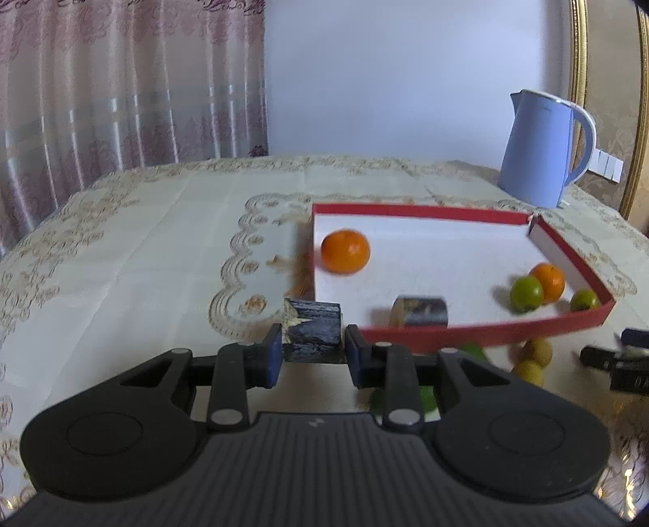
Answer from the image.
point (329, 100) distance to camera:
109.3 cm
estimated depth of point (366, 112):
107.4 cm
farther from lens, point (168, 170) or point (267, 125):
point (267, 125)
